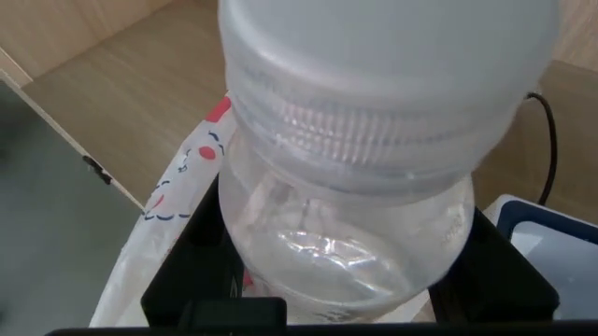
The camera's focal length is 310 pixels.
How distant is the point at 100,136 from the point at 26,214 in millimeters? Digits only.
1120
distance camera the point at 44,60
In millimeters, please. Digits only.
464
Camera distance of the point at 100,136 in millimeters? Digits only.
428
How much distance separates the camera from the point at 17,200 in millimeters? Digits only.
1233
